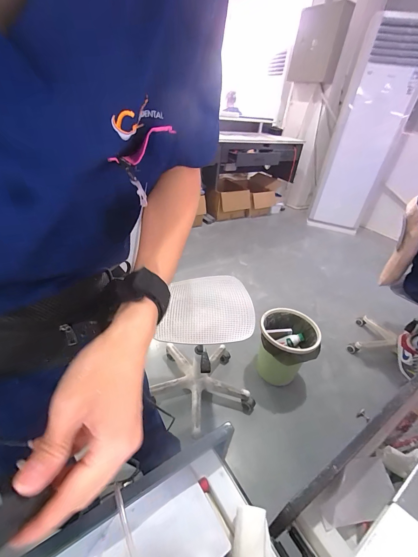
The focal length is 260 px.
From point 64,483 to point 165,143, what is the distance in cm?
30.4

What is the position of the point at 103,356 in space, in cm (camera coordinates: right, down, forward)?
(-8.1, 6.0, 20.0)

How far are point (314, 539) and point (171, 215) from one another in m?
0.44

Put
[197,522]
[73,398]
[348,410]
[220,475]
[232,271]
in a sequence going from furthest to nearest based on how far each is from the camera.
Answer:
[232,271], [348,410], [220,475], [197,522], [73,398]

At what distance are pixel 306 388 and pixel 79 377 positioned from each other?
1364 mm

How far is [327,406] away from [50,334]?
1353 mm

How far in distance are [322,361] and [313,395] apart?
24.1cm

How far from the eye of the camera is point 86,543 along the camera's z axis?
0.30 m

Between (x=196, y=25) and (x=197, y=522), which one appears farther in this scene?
(x=197, y=522)

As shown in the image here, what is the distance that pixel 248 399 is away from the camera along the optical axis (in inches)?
47.00

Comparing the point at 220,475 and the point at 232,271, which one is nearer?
the point at 220,475

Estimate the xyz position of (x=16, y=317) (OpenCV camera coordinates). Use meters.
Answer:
(-0.234, 0.048, 0.319)

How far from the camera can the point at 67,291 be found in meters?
0.35

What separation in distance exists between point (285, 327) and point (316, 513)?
1025 mm

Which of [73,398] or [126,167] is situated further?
[126,167]

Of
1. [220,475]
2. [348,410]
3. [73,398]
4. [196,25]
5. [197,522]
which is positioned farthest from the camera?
[348,410]

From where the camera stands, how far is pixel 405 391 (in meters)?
0.47

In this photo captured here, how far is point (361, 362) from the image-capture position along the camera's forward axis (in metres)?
1.47

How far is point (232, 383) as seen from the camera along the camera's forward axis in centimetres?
134.0

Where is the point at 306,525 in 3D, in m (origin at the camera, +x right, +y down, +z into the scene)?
(0.128, 0.325, 0.345)

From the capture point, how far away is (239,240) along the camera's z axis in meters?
2.46

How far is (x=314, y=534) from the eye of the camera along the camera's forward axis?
13.26 inches

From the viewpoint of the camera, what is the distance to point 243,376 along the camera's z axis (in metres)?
1.35
